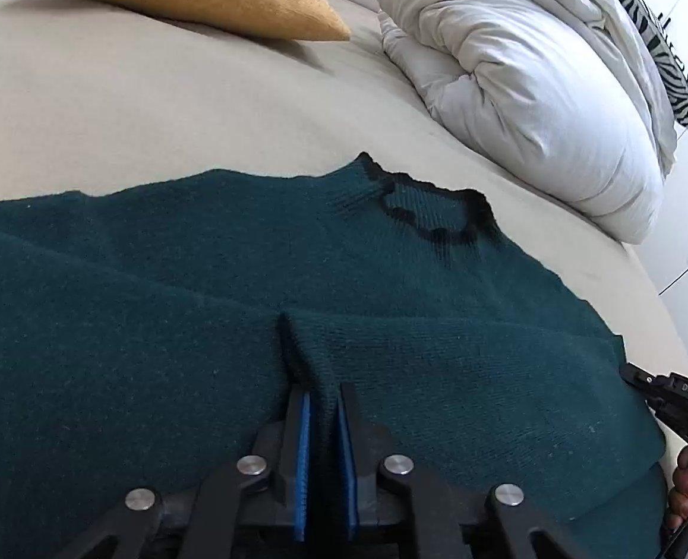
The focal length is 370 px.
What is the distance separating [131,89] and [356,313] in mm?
195

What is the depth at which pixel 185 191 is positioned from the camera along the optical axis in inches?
5.54

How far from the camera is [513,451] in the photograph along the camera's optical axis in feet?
0.456

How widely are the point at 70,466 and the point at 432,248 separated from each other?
0.652 ft

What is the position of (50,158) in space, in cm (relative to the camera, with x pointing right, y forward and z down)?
(-13.1, 11.8, -5.8)

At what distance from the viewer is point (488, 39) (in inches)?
13.82

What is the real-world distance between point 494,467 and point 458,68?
1.709ft

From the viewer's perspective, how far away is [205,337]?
0.106 m

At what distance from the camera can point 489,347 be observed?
0.531 ft

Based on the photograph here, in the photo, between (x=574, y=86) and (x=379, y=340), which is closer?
(x=379, y=340)

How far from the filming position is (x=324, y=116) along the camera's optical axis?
0.267m

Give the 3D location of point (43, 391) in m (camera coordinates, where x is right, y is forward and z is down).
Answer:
(-0.081, 0.070, 0.029)

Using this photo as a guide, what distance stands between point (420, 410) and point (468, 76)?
1.497 ft

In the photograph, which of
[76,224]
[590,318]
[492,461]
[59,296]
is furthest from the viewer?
[590,318]

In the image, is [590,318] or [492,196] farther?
[492,196]

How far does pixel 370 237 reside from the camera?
0.603 feet

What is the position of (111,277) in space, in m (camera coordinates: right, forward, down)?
(-0.073, 0.098, -0.001)

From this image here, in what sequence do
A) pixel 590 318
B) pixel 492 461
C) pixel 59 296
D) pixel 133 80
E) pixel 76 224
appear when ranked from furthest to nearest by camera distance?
pixel 590 318
pixel 133 80
pixel 492 461
pixel 76 224
pixel 59 296

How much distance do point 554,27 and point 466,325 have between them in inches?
17.68

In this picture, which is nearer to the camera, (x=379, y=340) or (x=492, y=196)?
(x=379, y=340)

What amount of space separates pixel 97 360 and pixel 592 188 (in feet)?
1.900

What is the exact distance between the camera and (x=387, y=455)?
0.081 m

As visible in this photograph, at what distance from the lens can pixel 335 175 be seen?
197 millimetres
